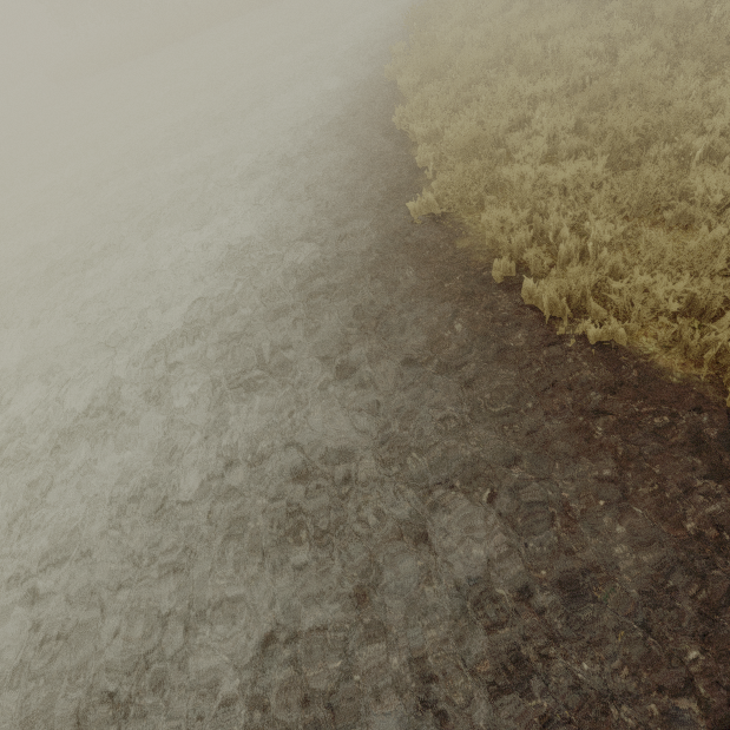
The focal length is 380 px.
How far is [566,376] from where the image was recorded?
374cm

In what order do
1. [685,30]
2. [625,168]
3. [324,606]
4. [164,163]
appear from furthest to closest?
[164,163] > [685,30] > [625,168] > [324,606]

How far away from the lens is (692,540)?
9.05 feet

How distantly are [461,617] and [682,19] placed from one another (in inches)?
387

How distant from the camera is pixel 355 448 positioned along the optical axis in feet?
13.1

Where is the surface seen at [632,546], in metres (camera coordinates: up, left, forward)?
(-1.36, -2.01, 2.84)

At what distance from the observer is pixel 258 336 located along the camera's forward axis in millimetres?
5499

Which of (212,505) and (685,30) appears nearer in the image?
(212,505)

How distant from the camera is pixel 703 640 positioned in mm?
2462

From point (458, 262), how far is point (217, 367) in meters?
3.68

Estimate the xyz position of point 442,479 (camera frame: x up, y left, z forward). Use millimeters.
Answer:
(-1068, -731, 3547)

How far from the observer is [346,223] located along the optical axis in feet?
21.4

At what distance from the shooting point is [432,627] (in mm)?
2934

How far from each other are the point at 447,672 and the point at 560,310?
345 cm

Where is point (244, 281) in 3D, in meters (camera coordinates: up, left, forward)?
(1.44, 2.05, 6.44)

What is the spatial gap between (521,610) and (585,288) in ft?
10.1

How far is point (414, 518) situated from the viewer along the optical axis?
3432 millimetres

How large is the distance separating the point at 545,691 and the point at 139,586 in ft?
12.2

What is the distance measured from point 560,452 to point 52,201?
1697cm

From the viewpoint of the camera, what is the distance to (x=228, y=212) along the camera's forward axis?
8.19 m

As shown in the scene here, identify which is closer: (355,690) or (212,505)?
(355,690)

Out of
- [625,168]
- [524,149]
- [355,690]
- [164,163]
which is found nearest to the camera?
[355,690]

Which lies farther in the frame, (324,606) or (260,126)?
(260,126)
